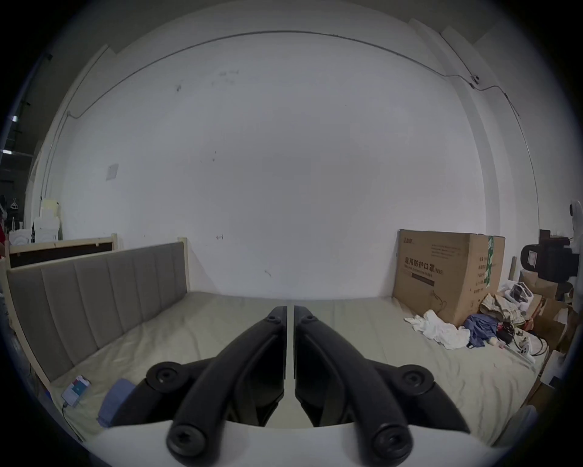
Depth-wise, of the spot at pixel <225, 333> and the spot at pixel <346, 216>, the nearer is the spot at pixel <225, 333>.
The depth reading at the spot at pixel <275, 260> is 110.8 cm.
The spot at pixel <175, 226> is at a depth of 108.4 cm.
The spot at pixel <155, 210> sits 107.1 cm from the camera.
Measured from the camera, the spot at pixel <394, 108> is 105.0 cm away.
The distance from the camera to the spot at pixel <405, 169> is 107.9 cm.
